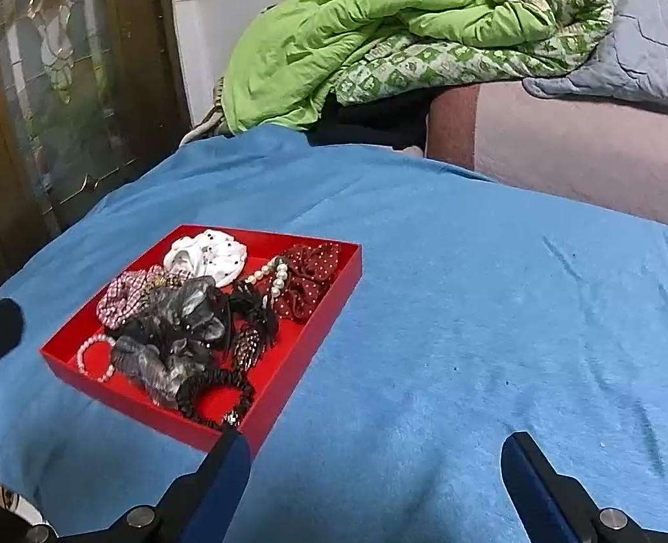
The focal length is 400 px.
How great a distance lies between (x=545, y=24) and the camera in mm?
501

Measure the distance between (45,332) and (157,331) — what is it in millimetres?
225

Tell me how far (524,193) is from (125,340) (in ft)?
1.87

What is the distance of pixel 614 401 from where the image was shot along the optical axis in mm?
238

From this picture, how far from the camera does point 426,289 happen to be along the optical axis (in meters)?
0.38

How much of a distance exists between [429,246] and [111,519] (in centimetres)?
40.9

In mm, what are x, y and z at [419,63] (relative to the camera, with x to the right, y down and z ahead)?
(144, -384, 648)

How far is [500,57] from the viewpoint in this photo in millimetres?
580

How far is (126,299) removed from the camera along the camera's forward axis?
0.35 meters

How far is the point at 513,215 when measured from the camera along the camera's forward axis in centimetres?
50.4

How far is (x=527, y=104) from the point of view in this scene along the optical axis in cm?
58.2

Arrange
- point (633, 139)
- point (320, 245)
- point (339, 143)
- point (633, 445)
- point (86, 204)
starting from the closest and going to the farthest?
point (633, 445)
point (320, 245)
point (633, 139)
point (339, 143)
point (86, 204)

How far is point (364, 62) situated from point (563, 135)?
410 millimetres

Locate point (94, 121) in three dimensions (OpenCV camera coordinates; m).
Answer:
(-0.699, -0.457, 0.953)

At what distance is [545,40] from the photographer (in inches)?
20.71

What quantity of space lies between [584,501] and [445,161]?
0.70 m

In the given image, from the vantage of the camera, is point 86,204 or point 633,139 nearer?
point 633,139

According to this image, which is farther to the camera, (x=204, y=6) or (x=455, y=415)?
(x=204, y=6)

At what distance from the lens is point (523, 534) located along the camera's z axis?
17.0 centimetres

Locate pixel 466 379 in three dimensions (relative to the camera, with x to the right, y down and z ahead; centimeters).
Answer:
(9.9, 8.0, 27.9)

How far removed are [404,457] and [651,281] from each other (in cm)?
36.7

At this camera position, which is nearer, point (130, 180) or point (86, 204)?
point (86, 204)

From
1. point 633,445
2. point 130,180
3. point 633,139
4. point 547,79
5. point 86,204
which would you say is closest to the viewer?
point 633,445
